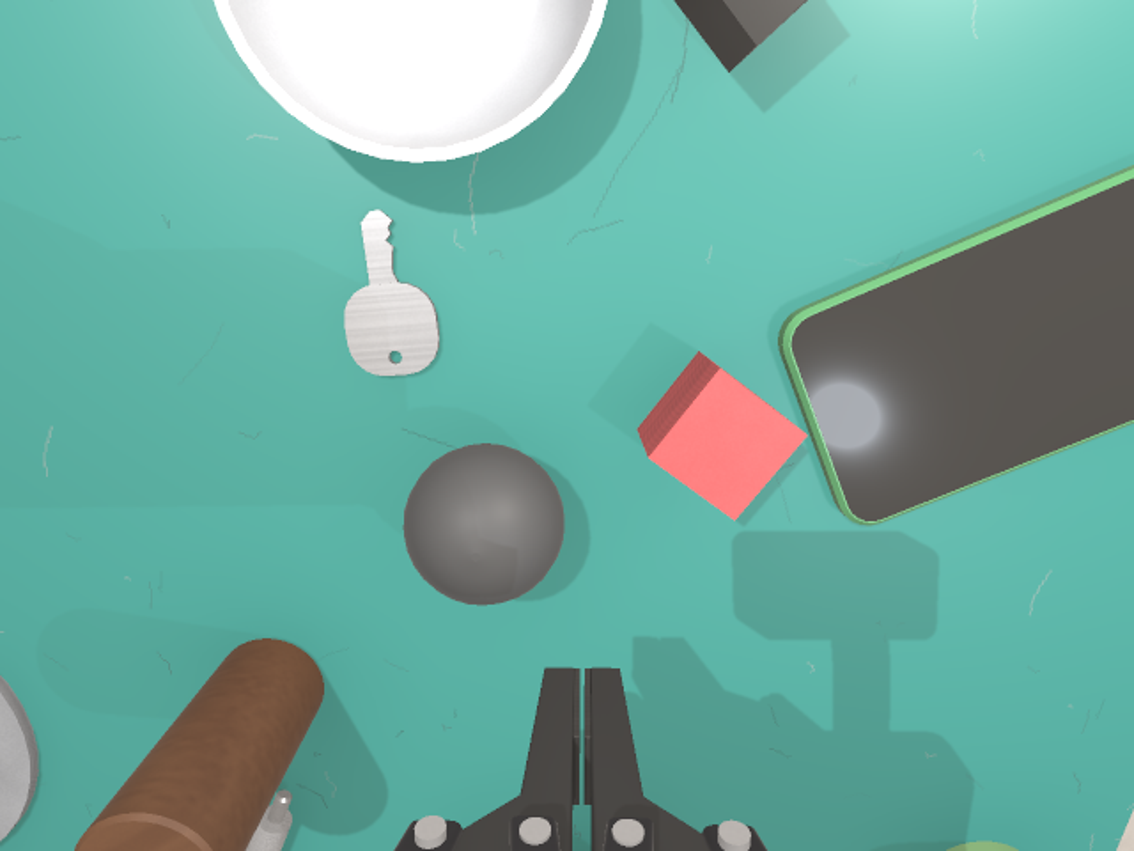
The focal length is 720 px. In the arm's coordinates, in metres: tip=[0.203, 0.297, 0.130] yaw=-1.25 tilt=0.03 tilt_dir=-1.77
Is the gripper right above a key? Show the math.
Key: pixel (388, 311)
Where the gripper would land: (575, 538)
Offset right in the image ≈ -0.055 m
Offset up in the image ≈ 0.073 m
Image right, in the arm's axes = (cos(yaw), sin(yaw)) = (cos(-1.25), sin(-1.25)) = (0.315, -0.949)
Image up, in the arm's axes = (-sin(yaw), cos(yaw)) = (0.949, 0.315)
Move = offset right × image right + offset up × image up = -0.055 × (0.315, -0.949) + 0.073 × (0.949, 0.315) = (0.052, 0.075) m
Target = tip + move = (0.203, 0.297) + (0.052, 0.075) = (0.255, 0.372) m
Distance to move = √(0.052² + 0.075²) = 0.091 m
Lined up (within 0.02 m)? 0.091 ≥ 0.02, so no
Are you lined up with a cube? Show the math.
Cube: pixel (718, 437)
Where the gripper would land: (575, 538)
Offset right in the image ≈ 0.037 m
Offset up in the image ≈ 0.042 m
Image right, in the arm's axes = (cos(yaw), sin(yaw)) = (cos(-1.25), sin(-1.25)) = (0.315, -0.949)
Image up, in the arm's axes = (-sin(yaw), cos(yaw)) = (0.949, 0.315)
Move = offset right × image right + offset up × image up = 0.037 × (0.315, -0.949) + 0.042 × (0.949, 0.315) = (0.052, -0.022) m
Target = tip + move = (0.203, 0.297) + (0.052, -0.022) = (0.255, 0.275) m
Distance to move = √(0.052² + (-0.022)²) = 0.056 m
Lined up (within 0.02 m)? 0.056 ≥ 0.02, so no
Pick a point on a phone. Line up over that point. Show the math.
Phone: pixel (971, 355)
Where the gripper would land: (575, 538)
Offset right in the image ≈ 0.115 m
Offset up in the image ≈ 0.060 m
Image right, in the arm's axes = (cos(yaw), sin(yaw)) = (cos(-1.25), sin(-1.25)) = (0.315, -0.949)
Image up, in the arm's axes = (-sin(yaw), cos(yaw)) = (0.949, 0.315)
Move = offset right × image right + offset up × image up = 0.115 × (0.315, -0.949) + 0.060 × (0.949, 0.315) = (0.093, -0.090) m
Target = tip + move = (0.203, 0.297) + (0.093, -0.090) = (0.296, 0.207) m
Distance to move = √(0.093² + (-0.090)²) = 0.129 m
Lined up already (within 0.02 m)? 0.129 ≥ 0.02, so no
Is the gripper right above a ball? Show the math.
Ball: pixel (484, 523)
Where the gripper would land: (575, 538)
Offset right in the image ≈ -0.024 m
Offset up in the image ≈ 0.023 m
Image right, in the arm's axes = (cos(yaw), sin(yaw)) = (cos(-1.25), sin(-1.25)) = (0.315, -0.949)
Image up, in the arm's axes = (-sin(yaw), cos(yaw)) = (0.949, 0.315)
Move = offset right × image right + offset up × image up = -0.024 × (0.315, -0.949) + 0.023 × (0.949, 0.315) = (0.014, 0.030) m
Target = tip + move = (0.203, 0.297) + (0.014, 0.030) = (0.217, 0.327) m
Distance to move = √(0.014² + 0.030²) = 0.033 m
Lined up (within 0.02 m)? 0.033 ≥ 0.02, so no
